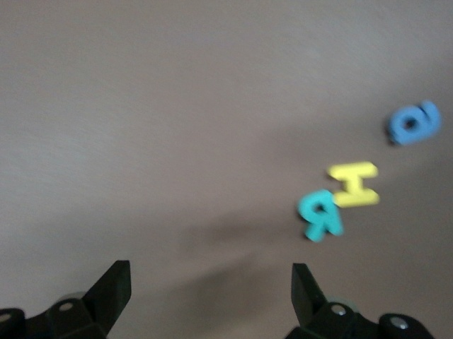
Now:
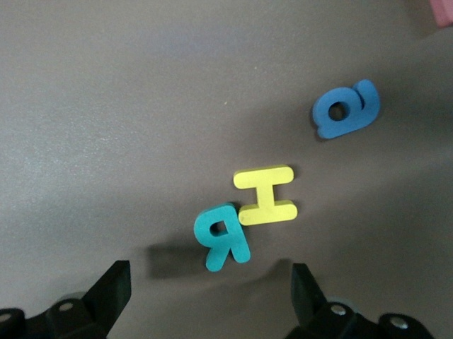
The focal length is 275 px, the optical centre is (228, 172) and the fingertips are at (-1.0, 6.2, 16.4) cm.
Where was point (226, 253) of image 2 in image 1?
[324, 227]
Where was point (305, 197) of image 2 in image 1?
[384, 187]
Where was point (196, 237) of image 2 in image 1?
[300, 214]
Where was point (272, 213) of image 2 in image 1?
[360, 198]
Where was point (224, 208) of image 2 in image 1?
[322, 193]
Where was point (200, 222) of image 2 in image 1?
[304, 203]
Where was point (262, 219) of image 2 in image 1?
[352, 202]
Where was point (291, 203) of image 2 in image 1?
[374, 191]
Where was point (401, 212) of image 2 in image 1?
out of view
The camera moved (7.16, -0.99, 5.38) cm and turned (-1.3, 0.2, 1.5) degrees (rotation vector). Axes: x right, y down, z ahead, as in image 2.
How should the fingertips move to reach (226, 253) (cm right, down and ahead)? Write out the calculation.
Match in image 1: (324, 227)
Lens distortion: small
Corrected for the turn = (324, 227) rotated by (1.3, -0.2, -1.5) degrees = (324, 218)
Parallax in x = 324 − 226 = 98 px
Pixels from centre = 324 − 228 = 96 px
Depth = (focal length × move right − pixels from centre × move ahead) ÷ parallax = (275 × 7.16 − 96 × 5.38) ÷ 98 = (1969 − 516.48) ÷ 98 = 1452.52 ÷ 98 = 14.8 cm
Right of the camera = (x − centre x) × depth ÷ focal length = (226 − 228) × 14.8 ÷ 275 = -0.1 cm
Down from the camera = (y − centre y) × depth ÷ focal length = (253 − 172) × 14.8 ÷ 275 = 4.4 cm
From the fingertips = (right, down, depth) − fingertips = (-0.1, 4.4, 14.8) − (-1.0, 6.2, 16.4) = (0.9, -1.8, -1.6) cm
Is that point where the fingertips would close? no
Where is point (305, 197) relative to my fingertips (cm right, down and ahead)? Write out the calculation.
Match in image 1: (384, 187)
Lens distortion: small
Corrected for the turn = (384, 187) rotated by (1.3, -0.2, -1.5) degrees = (383, 177)
Parallax in x = 383 − 305 = 78 px
Pixels from centre = 383 − 228 = 155 px
Depth = (focal length × move right − pixels from centre × move ahead) ÷ parallax = (275 × 7.16 − 155 × 5.38) ÷ 78 = (1969 − 833.9) ÷ 78 = 1135.1 ÷ 78 = 14.6 cm
Right of the camera = (x − centre x) × depth ÷ focal length = (305 − 228) × 14.6 ÷ 275 = 4.1 cm
Down from the camera = (y − centre y) × depth ÷ focal length = (197 − 172) × 14.6 ÷ 275 = 1.3 cm
From the fingertips = (right, down, depth) − fingertips = (4.1, 1.3, 14.6) − (-1.0, 6.2, 16.4) = (5.1, -4.9, -1.8) cm
Is that point where the fingertips would close? no
